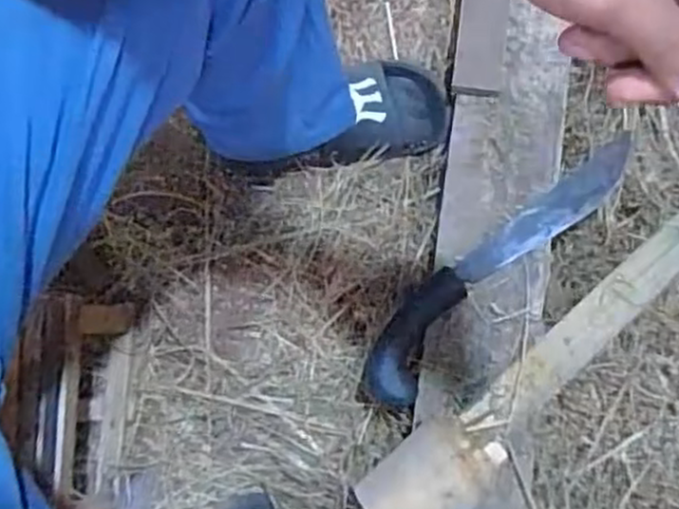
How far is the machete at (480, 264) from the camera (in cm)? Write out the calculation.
Edges: (622, 133), (369, 402)
Real size ≈ 37.2 cm
Size in pixels = √((622 - 369)² + (402 - 133)²) = 369 px
Focal length ≈ 740 px
Distance = focal length × real size / size in pixels = 740 × 37.2 / 369 = 74.6 cm
